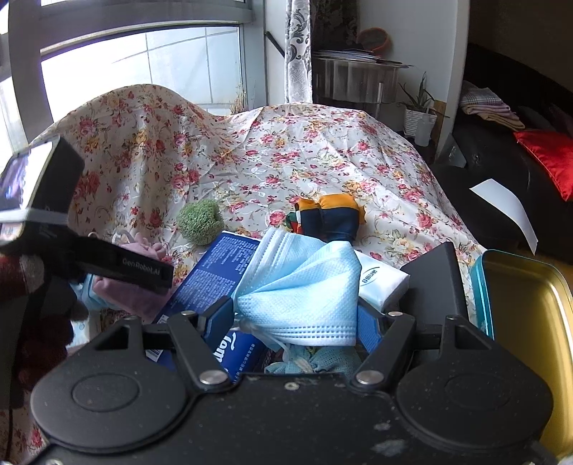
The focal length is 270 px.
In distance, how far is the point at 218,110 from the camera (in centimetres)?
125.4

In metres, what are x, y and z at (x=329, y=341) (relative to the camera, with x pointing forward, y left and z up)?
(0.120, -0.018, -0.050)

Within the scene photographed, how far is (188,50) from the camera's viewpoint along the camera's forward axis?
3.384 feet

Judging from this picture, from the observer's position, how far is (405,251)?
1.014 feet

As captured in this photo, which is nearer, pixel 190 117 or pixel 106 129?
pixel 106 129

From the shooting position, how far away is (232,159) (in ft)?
1.524

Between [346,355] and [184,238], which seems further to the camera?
[184,238]

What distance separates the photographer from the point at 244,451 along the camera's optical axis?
0.125 ft

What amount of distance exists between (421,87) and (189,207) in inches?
39.70

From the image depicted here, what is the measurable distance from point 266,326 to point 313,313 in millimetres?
25

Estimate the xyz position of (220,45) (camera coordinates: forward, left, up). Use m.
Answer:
(1.026, 0.349, 0.925)

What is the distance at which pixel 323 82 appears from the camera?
745mm

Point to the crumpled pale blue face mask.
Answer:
(304,283)

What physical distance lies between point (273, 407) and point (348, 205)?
0.276 meters

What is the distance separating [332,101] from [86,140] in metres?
0.725

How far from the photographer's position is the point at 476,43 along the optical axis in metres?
1.191

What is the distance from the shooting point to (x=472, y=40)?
1198 millimetres

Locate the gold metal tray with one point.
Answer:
[530, 308]

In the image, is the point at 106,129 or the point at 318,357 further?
the point at 106,129
